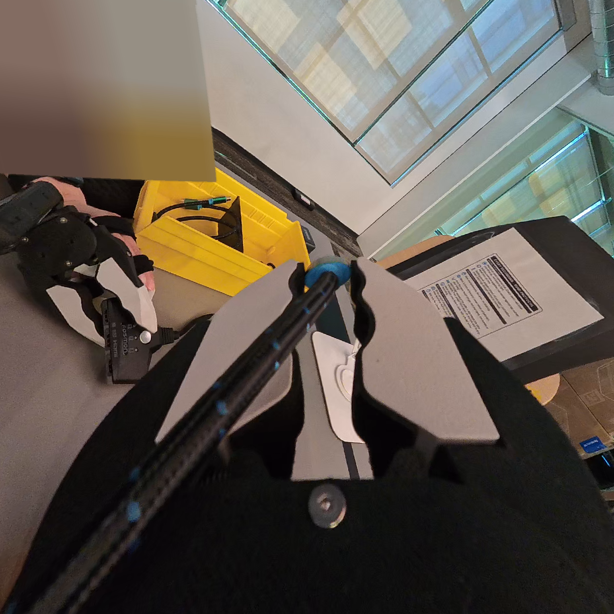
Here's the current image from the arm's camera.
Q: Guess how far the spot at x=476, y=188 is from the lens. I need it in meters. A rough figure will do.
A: 3.4
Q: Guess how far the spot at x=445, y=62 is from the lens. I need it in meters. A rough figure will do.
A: 2.7
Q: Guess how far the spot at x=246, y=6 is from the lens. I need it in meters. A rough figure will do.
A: 2.2
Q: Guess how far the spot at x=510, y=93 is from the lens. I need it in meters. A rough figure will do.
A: 2.9
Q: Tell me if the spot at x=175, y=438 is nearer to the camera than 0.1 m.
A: Yes.
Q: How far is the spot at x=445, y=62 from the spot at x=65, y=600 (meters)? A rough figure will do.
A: 3.7
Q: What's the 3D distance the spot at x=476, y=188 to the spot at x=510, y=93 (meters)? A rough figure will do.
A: 0.9
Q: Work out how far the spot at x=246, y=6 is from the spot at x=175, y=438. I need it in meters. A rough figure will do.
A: 3.1
